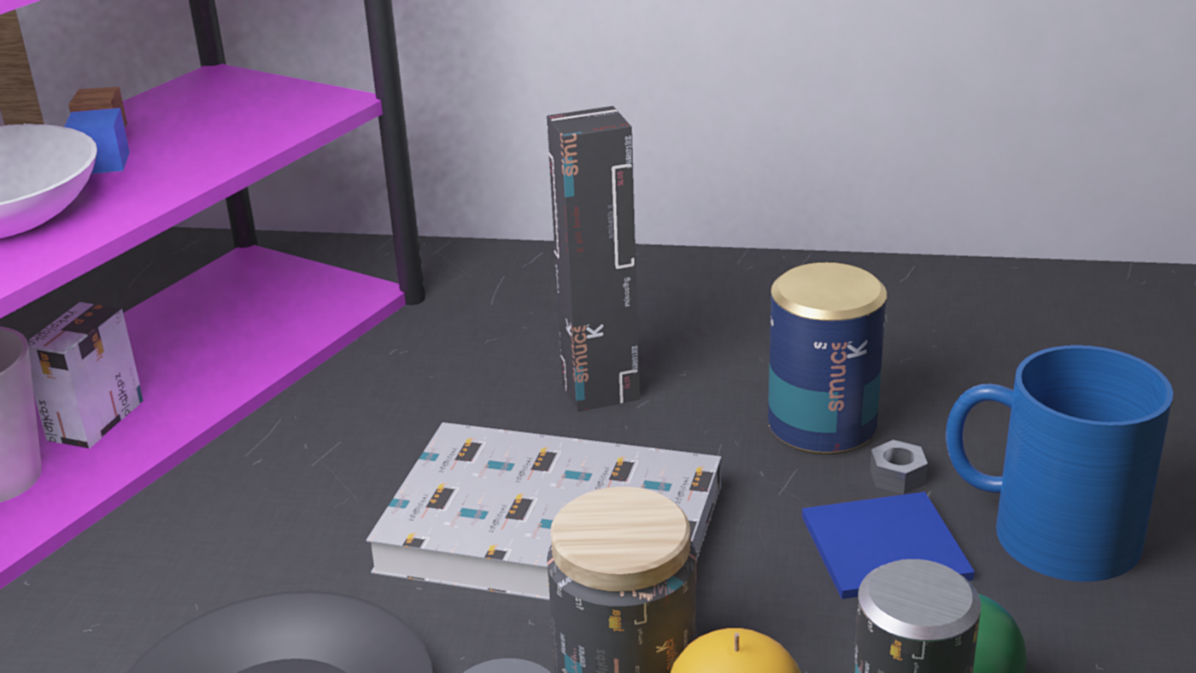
the jar at pixel [621, 582] or the block at pixel [103, 137] nearer to camera jar
Please tell me the depth of the box at pixel [84, 374] as seen from the camera. I need it in cm. Just the number. 95.5
Does the surface at [594, 451] fall at a range of less than 59 centimeters from the camera? no
